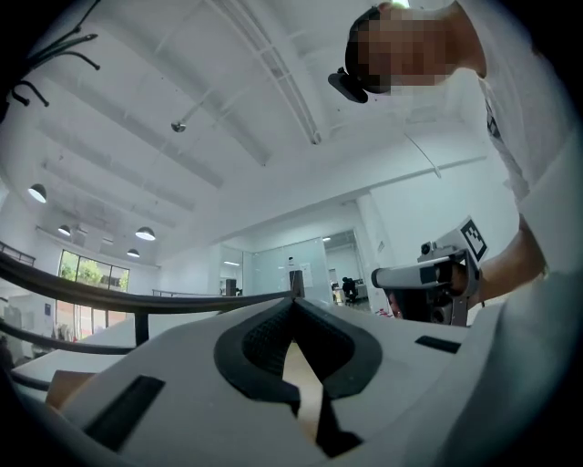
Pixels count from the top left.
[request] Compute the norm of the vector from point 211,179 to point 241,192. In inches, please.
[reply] They're about 47 in apart.
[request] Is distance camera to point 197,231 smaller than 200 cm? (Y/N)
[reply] N
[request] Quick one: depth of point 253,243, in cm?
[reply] Looks like 555 cm.
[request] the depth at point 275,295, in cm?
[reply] Maybe 137 cm.
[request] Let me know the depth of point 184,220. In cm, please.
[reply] Maybe 474 cm.
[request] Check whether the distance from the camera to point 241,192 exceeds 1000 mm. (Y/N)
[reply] Y
